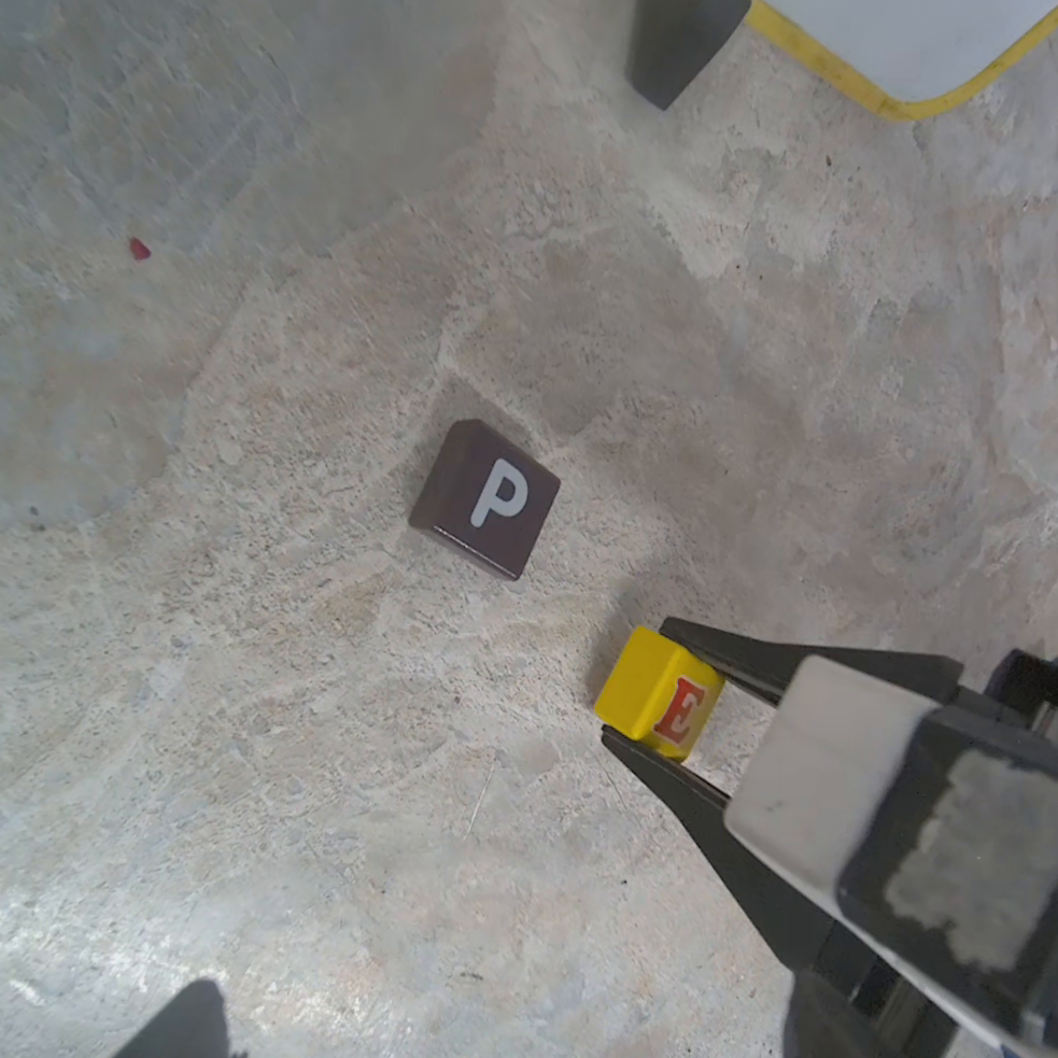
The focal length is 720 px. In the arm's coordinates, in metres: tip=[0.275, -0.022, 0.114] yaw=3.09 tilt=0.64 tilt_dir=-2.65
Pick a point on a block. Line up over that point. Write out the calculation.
Block: pixel (488, 493)
Going straight down, the gripper lands at: (291, 751)
Gap right in the image ≈ 0.047 m
Gap up in the image ≈ 0.060 m
Image right, in the arm's axes = (cos(yaw), sin(yaw)) = (cos(3.09), sin(3.09)) = (-0.999, 0.052)
Image up, in the arm's axes = (-sin(yaw), cos(yaw)) = (-0.052, -0.999)
Move = gap right × image right + gap up × image up = 0.047 × (-0.999, 0.052) + 0.060 × (-0.052, -0.999) = (-0.050, -0.057) m
New position = tip + move = (0.275, -0.022) + (-0.050, -0.057) = (0.225, -0.079) m
Length of the move = √((-0.050)² + (-0.057)²) = 0.076 m
Lined up before the move (within 0.02 m)? 0.076 ≥ 0.02, so no
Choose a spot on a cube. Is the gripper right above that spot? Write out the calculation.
Cube: pixel (660, 695)
Going straight down, the gripper lands at: (291, 751)
Gap right in the image ≈ 0.095 m
Gap up in the image ≈ 0.006 m
Image right, in the arm's axes = (cos(yaw), sin(yaw)) = (cos(3.09), sin(3.09)) = (-0.999, 0.052)
Image up, in the arm's axes = (-sin(yaw), cos(yaw)) = (-0.052, -0.999)
Move = gap right × image right + gap up × image up = 0.095 × (-0.999, 0.052) + 0.006 × (-0.052, -0.999) = (-0.095, -0.001) m
New position = tip + move = (0.275, -0.022) + (-0.095, -0.001) = (0.180, -0.023) m
Length of the move = √((-0.095)² + (-0.001)²) = 0.095 m
Lined up (within 0.02 m)? 0.095 ≥ 0.02, so no
